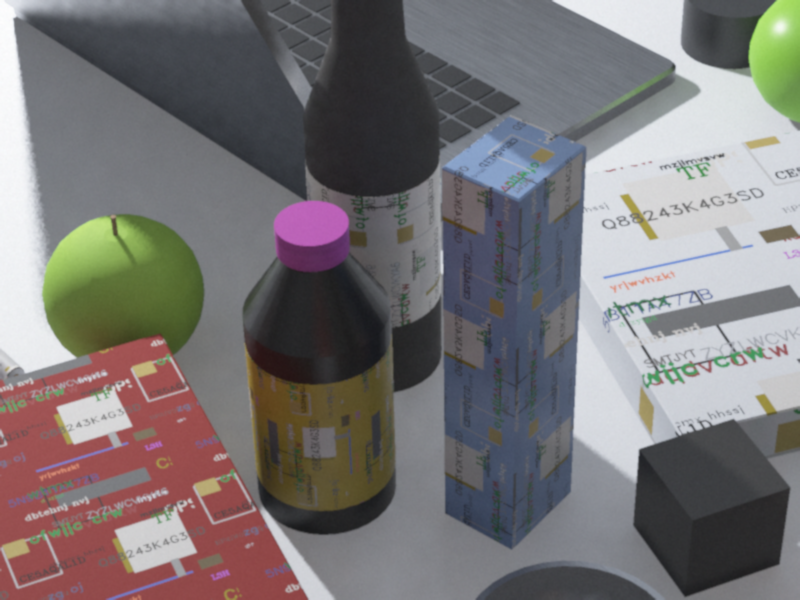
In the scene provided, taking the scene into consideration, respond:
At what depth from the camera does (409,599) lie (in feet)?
2.789

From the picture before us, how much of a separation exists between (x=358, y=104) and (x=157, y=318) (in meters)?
0.149

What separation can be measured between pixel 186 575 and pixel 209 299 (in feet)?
0.772

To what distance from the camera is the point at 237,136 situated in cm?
106.8

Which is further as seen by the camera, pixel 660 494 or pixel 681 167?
pixel 681 167

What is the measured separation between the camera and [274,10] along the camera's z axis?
119.6 centimetres

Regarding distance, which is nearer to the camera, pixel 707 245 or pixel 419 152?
pixel 419 152

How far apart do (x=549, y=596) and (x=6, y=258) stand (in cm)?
36.8

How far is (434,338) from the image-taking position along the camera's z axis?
0.949 metres

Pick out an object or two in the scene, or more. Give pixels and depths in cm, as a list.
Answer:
- box [511,326]: 79.2 cm
- laptop [267,93]: 95.9 cm

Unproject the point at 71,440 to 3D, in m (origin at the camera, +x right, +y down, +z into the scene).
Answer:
(-0.140, 0.060, 0.861)

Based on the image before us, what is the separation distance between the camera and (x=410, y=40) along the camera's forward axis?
1.168 meters

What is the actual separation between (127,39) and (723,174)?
321 mm

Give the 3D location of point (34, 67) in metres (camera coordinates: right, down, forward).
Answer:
(-0.213, -0.135, 1.176)

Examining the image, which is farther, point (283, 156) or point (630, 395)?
point (283, 156)

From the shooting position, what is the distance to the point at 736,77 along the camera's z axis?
115.3cm

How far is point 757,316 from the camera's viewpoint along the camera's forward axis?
3.096ft

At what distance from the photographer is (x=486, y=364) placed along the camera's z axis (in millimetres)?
814
